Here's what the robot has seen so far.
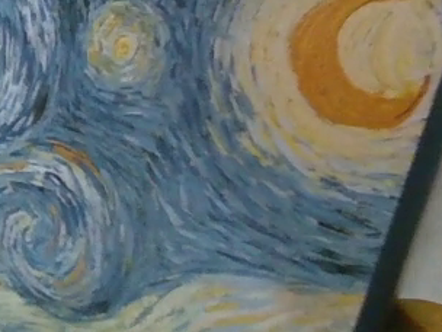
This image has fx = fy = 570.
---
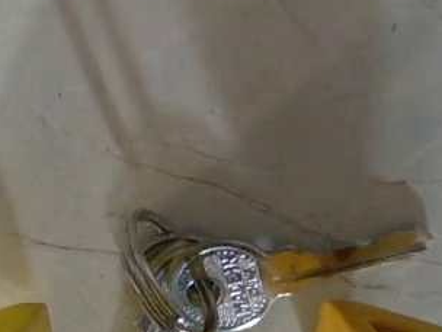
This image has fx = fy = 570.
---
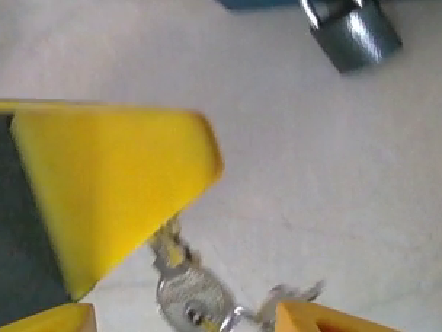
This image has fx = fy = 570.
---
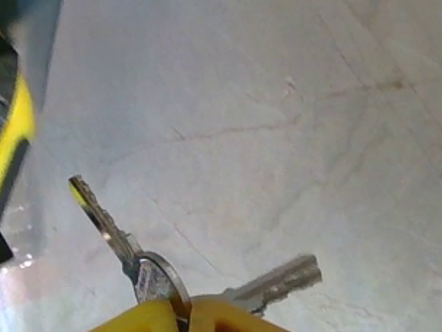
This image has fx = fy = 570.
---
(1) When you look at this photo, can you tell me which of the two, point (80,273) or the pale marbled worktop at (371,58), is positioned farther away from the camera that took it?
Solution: Point (80,273).
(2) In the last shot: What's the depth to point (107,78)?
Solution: 24.9 cm.
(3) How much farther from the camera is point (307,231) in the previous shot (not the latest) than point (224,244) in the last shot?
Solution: 7.3 cm.
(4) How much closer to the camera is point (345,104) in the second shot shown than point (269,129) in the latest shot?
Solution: 9.0 cm.
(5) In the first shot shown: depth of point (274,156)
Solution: 8.3 cm.
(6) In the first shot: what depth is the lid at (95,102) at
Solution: 9.3 cm.
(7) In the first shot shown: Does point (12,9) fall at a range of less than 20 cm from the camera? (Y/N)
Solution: Y.
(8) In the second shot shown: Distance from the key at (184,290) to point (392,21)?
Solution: 5.0 cm.
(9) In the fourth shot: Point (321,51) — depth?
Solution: 14.9 cm.
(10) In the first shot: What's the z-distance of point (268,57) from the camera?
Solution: 8.3 cm.
